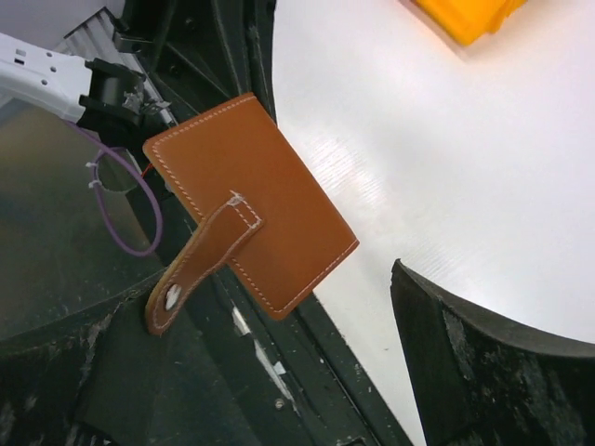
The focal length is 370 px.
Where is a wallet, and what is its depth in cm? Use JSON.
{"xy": [270, 223], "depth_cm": 18.8}
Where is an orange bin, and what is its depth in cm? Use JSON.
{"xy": [466, 19], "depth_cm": 46.3}
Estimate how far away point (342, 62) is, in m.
0.53
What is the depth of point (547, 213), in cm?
43.7
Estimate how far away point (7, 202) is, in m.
0.60
